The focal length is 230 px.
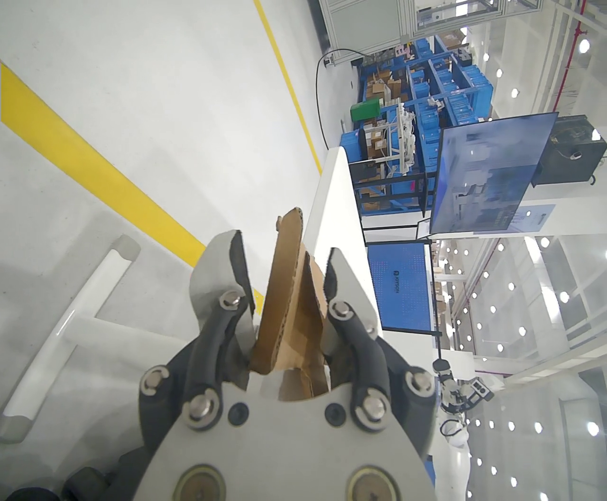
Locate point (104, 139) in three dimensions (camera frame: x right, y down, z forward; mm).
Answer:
(-490, -304, 569)

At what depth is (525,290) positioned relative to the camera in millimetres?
4177

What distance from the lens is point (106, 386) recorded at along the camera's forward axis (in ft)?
1.729

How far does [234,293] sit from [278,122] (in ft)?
5.296

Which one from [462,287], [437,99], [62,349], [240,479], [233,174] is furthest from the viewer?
[462,287]

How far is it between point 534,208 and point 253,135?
348.5cm

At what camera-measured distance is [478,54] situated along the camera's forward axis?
14.639 feet

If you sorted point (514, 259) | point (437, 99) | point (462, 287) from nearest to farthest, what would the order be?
point (437, 99) → point (514, 259) → point (462, 287)

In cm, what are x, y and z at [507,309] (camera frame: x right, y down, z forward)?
(469.4, 118.6, 462.3)

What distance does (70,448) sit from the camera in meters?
0.443

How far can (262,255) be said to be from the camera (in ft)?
4.100

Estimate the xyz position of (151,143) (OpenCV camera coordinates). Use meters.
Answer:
(-0.433, -0.349, 0.692)

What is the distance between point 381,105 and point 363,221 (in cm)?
213.8

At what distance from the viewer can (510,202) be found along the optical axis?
2.106 m

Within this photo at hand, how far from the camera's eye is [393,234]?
386.8 cm

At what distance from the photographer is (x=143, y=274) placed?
2.142 feet

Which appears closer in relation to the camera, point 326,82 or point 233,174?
point 233,174

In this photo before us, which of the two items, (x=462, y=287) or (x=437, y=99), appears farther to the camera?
(x=462, y=287)

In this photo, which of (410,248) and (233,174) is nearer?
(233,174)

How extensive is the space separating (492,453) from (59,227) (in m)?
7.815

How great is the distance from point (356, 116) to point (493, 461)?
25.039 ft

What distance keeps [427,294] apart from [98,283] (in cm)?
385.1

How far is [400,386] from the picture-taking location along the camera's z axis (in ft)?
0.223
